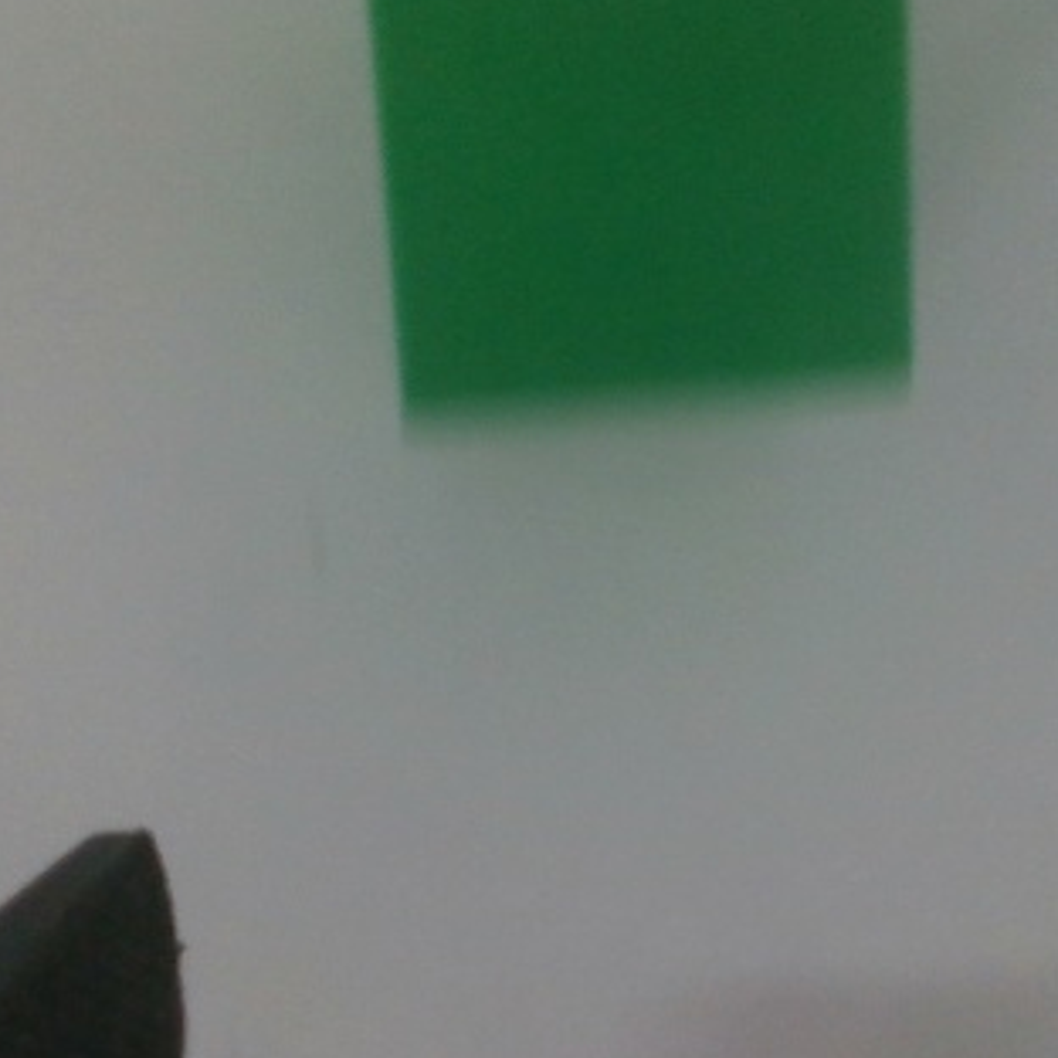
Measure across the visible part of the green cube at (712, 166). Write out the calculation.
True size ≈ 5.9 cm
Opposite edges: (389, 172), (907, 163)
Apparent size = √((907 - 389)² + (172 - 163)²) = 518 px
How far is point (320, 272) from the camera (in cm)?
19.1
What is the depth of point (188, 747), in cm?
19.7
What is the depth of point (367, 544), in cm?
19.6
